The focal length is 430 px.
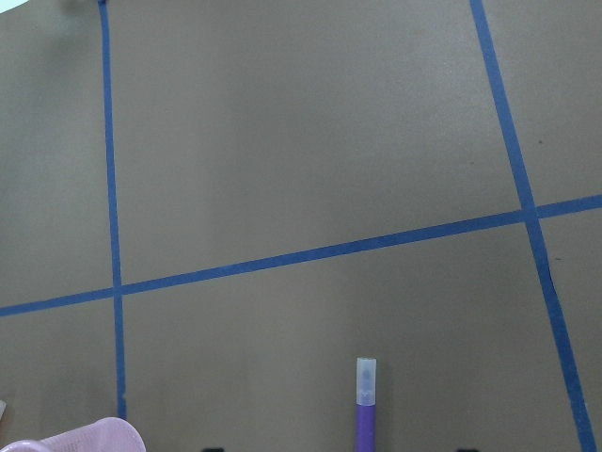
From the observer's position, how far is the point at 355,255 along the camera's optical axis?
1.258 ft

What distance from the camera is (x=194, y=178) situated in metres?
0.446

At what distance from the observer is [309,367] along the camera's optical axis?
0.378 meters

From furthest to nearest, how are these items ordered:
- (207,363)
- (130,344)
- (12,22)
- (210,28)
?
1. (12,22)
2. (210,28)
3. (130,344)
4. (207,363)

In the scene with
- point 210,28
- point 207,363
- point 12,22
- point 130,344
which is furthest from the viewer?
point 12,22

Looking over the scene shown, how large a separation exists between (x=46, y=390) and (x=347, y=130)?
1.344 ft

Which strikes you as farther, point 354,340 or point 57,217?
point 57,217

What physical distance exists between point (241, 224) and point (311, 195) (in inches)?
2.95

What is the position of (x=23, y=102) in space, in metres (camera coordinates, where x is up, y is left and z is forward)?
(0.152, 0.346, 0.539)

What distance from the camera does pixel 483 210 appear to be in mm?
359

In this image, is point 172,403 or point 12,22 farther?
point 12,22

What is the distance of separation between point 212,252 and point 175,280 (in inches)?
1.86

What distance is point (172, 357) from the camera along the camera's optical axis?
0.418 meters

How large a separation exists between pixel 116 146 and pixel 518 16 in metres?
0.421

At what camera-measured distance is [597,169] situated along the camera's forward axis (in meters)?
0.339

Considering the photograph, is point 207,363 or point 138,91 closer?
point 207,363

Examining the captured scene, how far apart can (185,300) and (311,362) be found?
0.138m

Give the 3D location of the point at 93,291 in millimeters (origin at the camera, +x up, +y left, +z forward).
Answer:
(-71, 219, 458)

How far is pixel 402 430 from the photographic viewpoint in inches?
13.70

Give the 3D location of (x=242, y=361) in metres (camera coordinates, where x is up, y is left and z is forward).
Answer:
(-0.125, 0.054, 0.397)

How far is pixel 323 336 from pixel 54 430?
0.302m

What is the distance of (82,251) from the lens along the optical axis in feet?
1.548

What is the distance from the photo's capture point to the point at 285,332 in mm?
390
